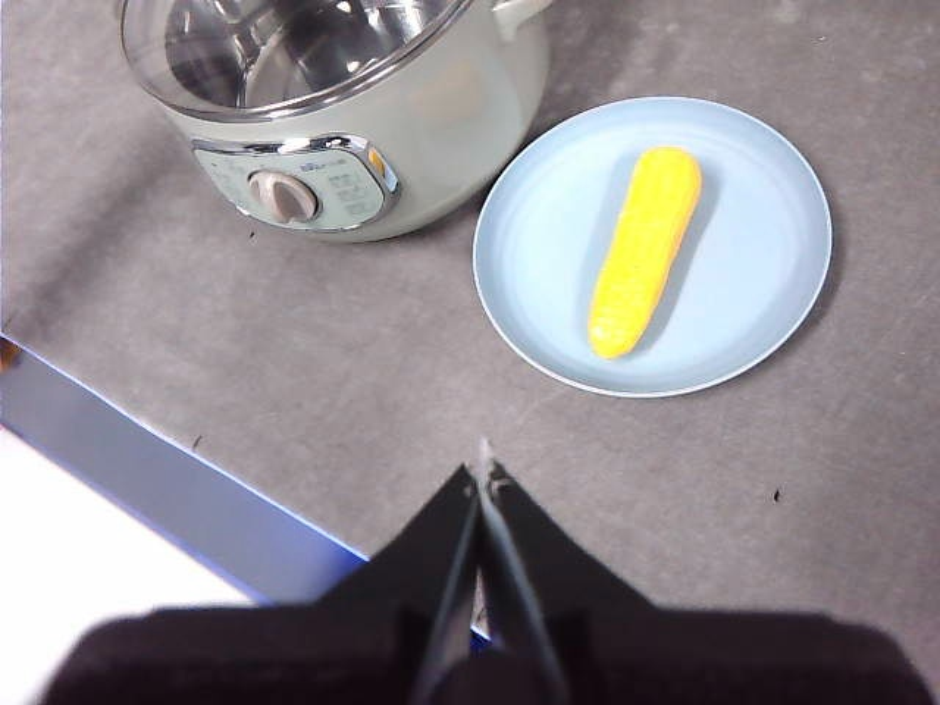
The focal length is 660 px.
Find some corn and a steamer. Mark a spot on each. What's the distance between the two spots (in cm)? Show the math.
Corn: pixel (645, 254), depth ≈ 36.3 cm
Steamer: pixel (442, 132), depth ≈ 37.6 cm
Difference in the image plane ≈ 13.2 cm
Depth difference = 37.6 − 36.3 = 1.3 cm
Straight-line distance = √(difference in the image plane² + depth difference²) = √(13.2² + 1.3²) = 13.3 cm
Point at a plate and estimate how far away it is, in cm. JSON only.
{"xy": [749, 281], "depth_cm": 37.8}
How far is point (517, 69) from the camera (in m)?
0.39
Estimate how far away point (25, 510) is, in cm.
44.9
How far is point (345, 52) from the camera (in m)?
0.51
